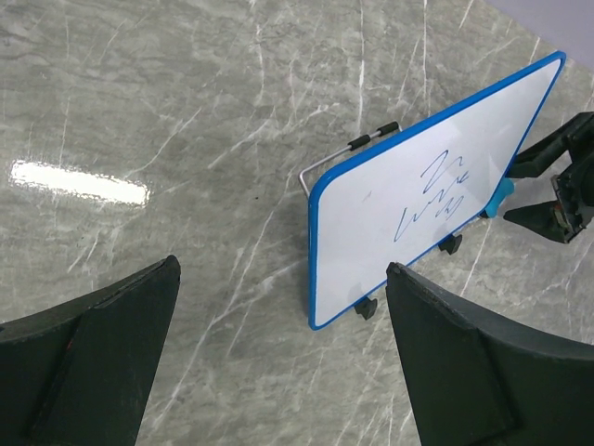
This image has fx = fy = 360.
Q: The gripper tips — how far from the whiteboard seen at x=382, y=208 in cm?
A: That's about 17.1 cm.
